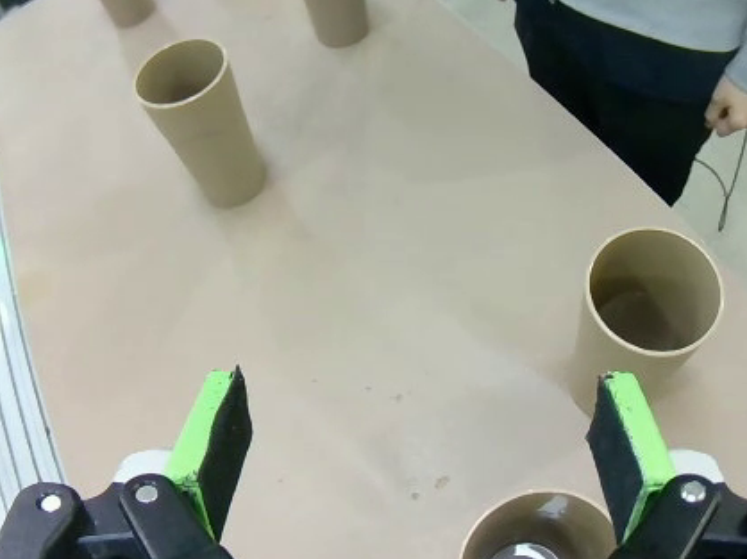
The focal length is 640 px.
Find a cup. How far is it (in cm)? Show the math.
Position in the image: (167, 83)
Endpoints: (164, 138), (242, 112)
Size in pixels = √((242 − 164)² + (138 − 112)²) = 82 px
Physical size ≈ 7.3 cm
Depth = focal length × physical size ÷ size in pixels = 640 × 7.3 ÷ 82 = 57.0 cm
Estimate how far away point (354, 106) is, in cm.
69.9
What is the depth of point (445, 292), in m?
0.554
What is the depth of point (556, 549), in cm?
36.1
